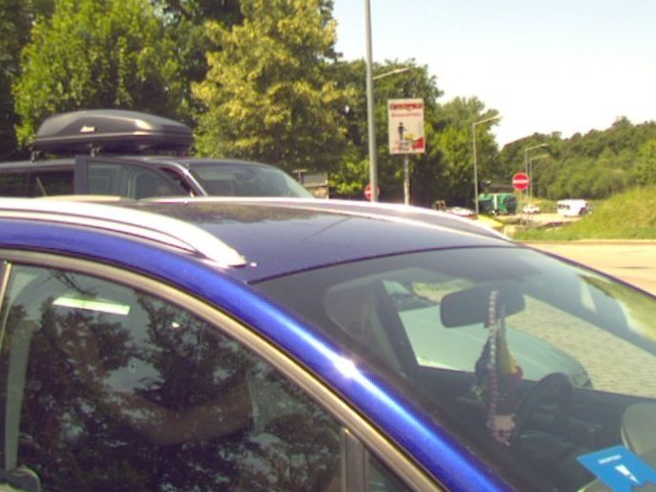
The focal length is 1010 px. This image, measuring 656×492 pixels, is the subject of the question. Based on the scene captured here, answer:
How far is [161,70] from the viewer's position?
36.5 metres

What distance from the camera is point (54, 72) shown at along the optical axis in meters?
34.0

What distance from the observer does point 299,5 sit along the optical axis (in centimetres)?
2430

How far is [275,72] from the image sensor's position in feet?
78.6

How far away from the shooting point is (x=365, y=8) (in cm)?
2724

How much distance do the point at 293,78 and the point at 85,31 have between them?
12.9 meters

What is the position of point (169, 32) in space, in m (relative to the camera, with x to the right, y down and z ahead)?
(-11.03, -14.29, 68.41)

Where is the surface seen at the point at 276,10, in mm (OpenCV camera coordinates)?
(-1335, -5657, 24802)

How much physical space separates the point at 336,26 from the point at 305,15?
2.70 feet

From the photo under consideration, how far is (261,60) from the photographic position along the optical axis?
23672 millimetres

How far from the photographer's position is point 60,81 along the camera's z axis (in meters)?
33.7

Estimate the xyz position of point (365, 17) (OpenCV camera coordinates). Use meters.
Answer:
(0.94, -5.95, 27.21)

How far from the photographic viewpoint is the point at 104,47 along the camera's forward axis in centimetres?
3448

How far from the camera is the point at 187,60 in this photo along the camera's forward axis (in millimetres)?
67714

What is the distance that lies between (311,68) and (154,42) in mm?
13396

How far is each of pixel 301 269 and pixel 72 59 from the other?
1299 inches
